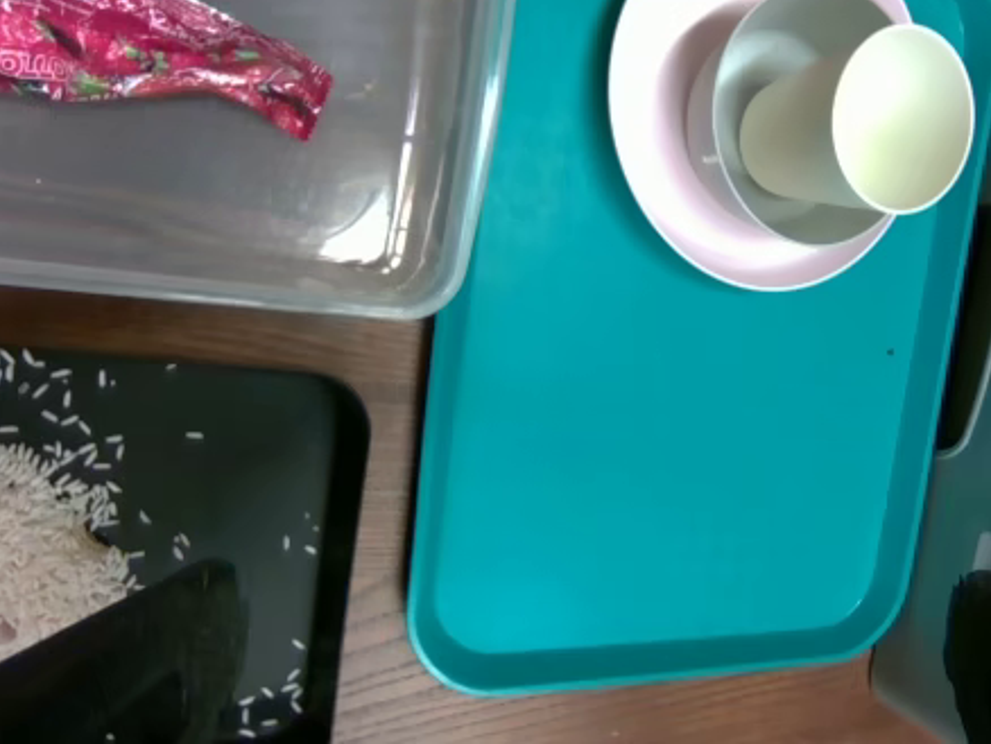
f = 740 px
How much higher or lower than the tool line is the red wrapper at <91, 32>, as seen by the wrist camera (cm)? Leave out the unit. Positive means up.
+5.7
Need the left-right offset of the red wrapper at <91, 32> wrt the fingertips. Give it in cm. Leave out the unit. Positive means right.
-17.2
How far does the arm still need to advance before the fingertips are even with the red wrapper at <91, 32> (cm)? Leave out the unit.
19.5
